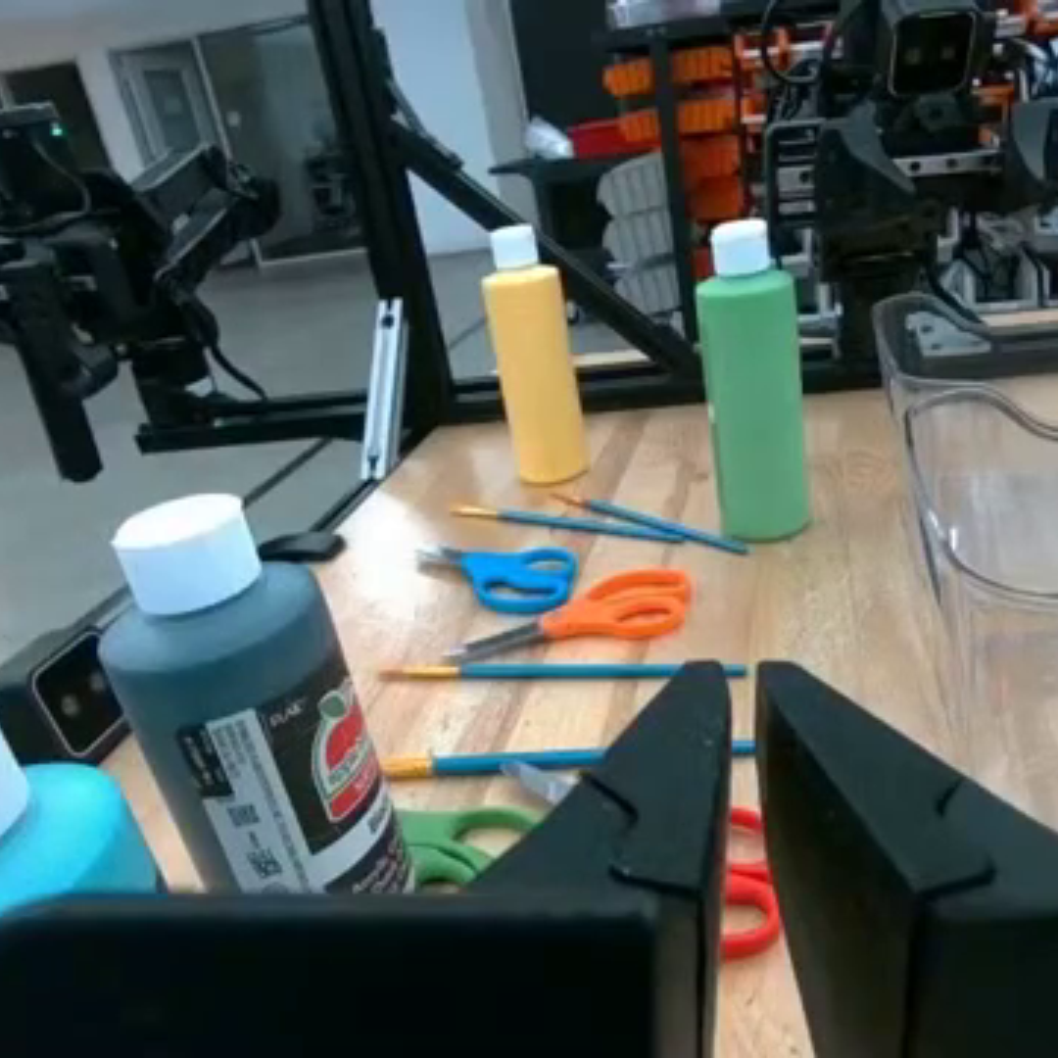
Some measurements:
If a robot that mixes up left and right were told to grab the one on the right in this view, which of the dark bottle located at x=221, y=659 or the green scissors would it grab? The dark bottle.
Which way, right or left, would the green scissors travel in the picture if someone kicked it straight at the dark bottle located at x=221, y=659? Left.
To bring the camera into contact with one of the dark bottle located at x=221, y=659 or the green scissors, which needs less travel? The dark bottle.
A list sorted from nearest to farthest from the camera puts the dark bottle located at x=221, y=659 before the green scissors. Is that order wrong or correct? Correct.
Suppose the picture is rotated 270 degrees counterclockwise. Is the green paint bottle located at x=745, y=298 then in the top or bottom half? Bottom.
